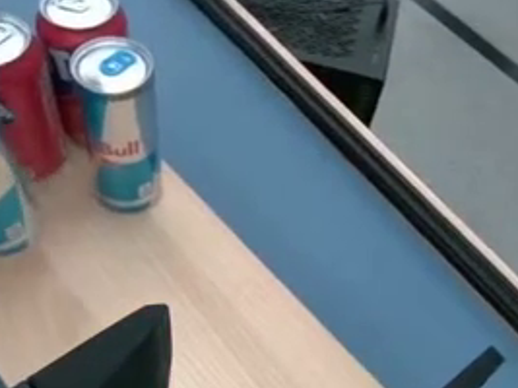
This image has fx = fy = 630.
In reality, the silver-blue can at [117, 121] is 4.7 centimeters wide.
